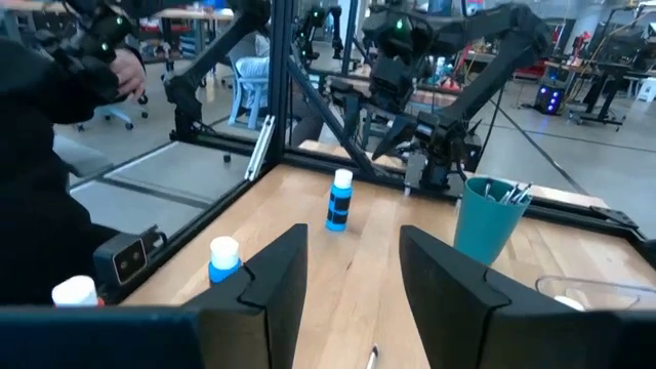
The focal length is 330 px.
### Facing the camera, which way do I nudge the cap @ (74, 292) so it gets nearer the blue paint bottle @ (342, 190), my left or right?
Left

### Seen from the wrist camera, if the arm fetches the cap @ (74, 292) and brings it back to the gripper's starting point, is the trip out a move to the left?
Yes

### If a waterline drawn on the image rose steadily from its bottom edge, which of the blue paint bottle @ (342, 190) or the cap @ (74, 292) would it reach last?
The blue paint bottle

